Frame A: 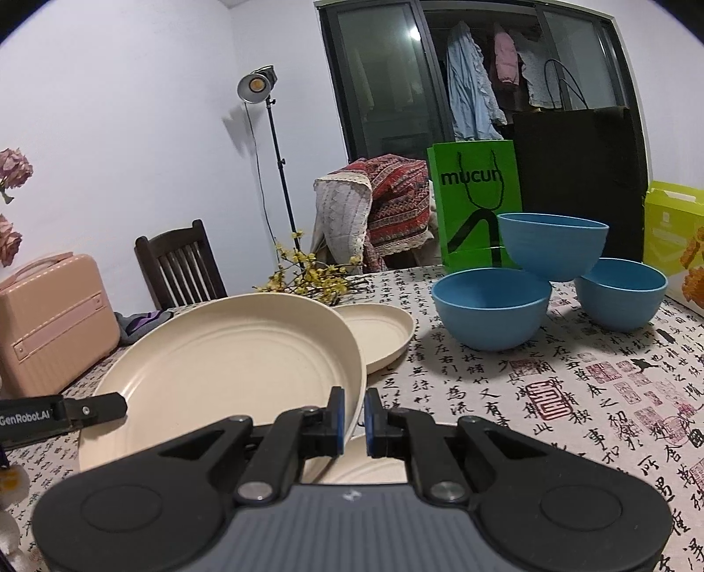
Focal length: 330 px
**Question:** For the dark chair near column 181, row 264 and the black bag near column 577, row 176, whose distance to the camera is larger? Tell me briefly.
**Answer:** Probably the dark chair.

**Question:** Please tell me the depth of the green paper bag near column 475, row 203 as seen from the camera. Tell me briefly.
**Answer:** 59.8cm or so.

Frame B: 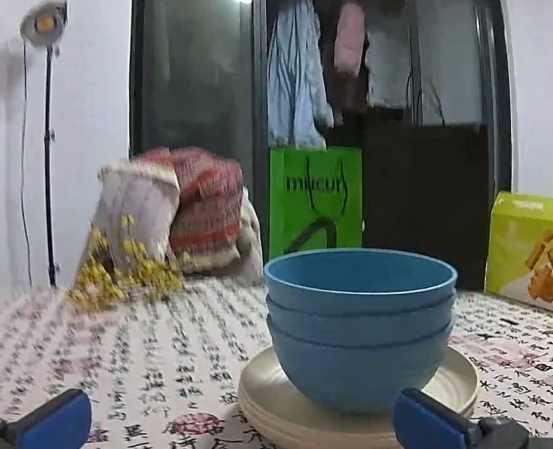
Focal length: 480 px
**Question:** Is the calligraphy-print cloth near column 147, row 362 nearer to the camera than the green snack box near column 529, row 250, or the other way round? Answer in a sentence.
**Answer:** The nearer one is the calligraphy-print cloth.

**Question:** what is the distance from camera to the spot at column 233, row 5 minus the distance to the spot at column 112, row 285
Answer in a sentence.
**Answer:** It's 169.8cm farther away.

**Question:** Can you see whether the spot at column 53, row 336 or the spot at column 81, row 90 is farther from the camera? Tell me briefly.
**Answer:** the spot at column 81, row 90

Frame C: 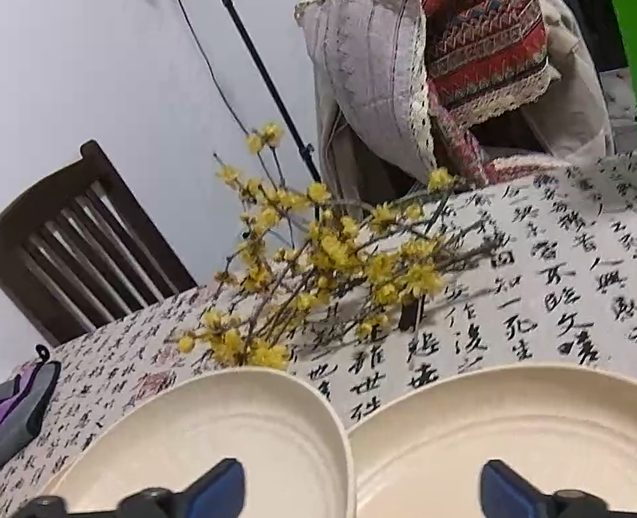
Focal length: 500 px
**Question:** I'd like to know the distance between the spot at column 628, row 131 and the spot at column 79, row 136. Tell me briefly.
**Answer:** roughly 229.9cm

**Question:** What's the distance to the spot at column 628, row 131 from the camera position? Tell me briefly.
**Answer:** Maybe 205.1cm.

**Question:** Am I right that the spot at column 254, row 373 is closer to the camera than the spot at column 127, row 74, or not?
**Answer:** yes

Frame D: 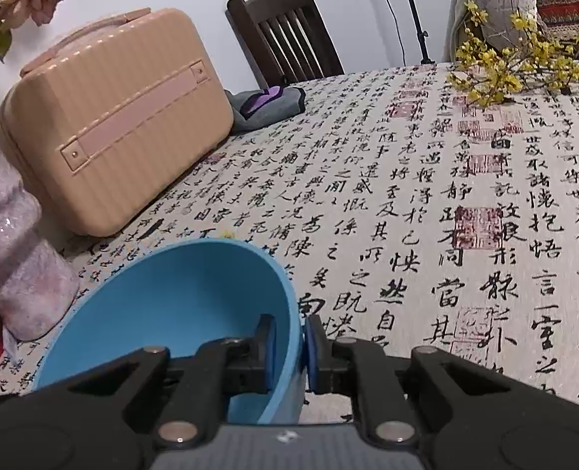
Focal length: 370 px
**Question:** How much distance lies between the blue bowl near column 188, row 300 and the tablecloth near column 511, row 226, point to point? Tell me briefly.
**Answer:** Estimated: 23.5cm.

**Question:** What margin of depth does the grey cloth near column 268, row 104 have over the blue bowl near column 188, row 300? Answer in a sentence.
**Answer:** It's 42.2cm deeper.

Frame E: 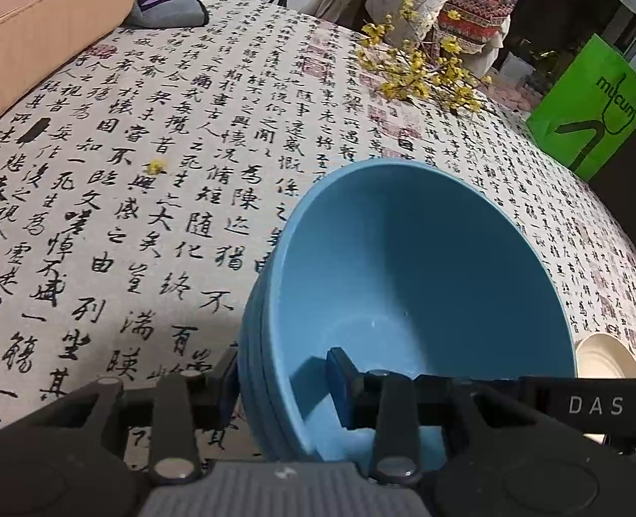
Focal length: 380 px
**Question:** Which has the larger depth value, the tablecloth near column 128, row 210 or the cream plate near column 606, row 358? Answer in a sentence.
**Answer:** My answer is the cream plate.

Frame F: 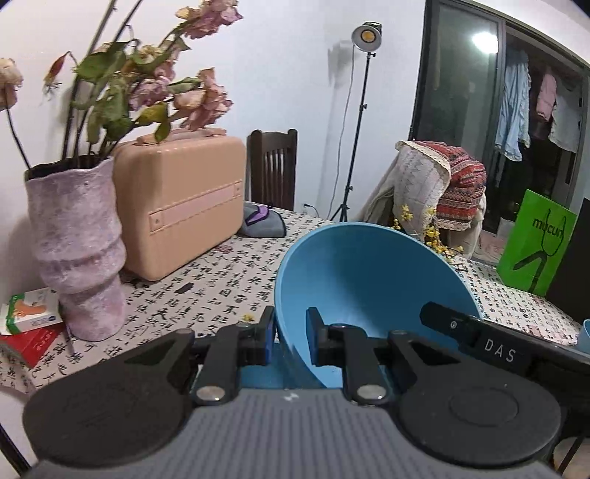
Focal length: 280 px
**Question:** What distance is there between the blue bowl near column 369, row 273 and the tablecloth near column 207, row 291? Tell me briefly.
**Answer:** About 33.8cm.

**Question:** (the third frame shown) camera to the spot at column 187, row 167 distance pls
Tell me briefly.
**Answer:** Depth: 145.6cm.

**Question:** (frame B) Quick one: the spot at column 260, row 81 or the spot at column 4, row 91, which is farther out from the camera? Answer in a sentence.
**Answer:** The spot at column 260, row 81 is further away.

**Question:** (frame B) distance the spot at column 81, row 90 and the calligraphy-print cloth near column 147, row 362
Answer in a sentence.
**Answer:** It comes to 196.2cm.

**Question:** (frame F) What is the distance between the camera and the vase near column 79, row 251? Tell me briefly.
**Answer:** Roughly 25.4cm.

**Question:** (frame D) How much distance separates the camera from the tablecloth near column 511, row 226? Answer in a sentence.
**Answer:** I'd say 24.6cm.

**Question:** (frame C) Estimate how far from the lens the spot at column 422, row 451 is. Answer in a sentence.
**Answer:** The depth is 22.0cm.

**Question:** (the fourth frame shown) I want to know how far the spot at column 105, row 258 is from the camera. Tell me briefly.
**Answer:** 42.5cm, roughly.

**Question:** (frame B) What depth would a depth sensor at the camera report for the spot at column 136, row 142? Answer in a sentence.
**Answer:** Its depth is about 232.4cm.

